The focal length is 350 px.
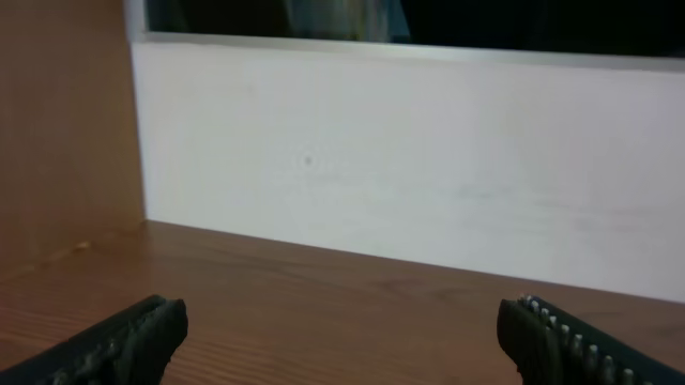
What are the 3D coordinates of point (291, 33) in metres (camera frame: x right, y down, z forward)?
(-0.097, -0.289, 0.630)

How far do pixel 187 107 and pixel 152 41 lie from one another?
5.30 inches

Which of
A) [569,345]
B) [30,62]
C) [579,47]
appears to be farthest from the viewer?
[579,47]

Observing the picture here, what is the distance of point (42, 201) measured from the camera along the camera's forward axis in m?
0.531

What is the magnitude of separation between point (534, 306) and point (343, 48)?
570 millimetres

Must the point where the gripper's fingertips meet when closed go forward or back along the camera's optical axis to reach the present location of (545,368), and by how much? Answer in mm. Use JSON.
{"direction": "back", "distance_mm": 21}

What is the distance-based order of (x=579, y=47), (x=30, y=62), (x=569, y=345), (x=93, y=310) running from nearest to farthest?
(x=569, y=345) → (x=93, y=310) → (x=30, y=62) → (x=579, y=47)

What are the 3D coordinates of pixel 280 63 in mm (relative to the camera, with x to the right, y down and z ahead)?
(-111, -225, 605)

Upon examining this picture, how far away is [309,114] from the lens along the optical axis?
618mm

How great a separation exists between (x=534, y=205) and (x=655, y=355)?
0.810 ft

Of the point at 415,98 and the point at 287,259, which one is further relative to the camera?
the point at 287,259

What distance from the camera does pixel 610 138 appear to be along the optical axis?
53.4cm

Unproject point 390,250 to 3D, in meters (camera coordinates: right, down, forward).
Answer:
(0.085, 0.109, 0.654)

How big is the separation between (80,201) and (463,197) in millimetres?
662

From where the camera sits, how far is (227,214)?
2.306ft

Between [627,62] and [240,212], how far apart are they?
0.696 meters

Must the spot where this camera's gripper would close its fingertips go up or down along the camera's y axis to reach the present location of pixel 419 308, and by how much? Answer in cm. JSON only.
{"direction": "down", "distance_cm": 13.5}

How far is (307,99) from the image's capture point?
0.612 metres

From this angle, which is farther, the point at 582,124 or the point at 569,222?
the point at 569,222

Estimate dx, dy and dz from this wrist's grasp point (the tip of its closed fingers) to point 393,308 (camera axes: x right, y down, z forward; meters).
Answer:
(0.071, 0.134, 0.406)

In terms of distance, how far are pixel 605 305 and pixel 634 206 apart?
165mm

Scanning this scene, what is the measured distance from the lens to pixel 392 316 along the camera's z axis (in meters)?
0.484

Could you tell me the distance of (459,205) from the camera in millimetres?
607

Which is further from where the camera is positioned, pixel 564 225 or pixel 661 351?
pixel 564 225

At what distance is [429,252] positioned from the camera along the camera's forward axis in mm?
640

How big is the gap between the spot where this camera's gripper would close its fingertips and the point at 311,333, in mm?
372

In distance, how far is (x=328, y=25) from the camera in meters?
0.616
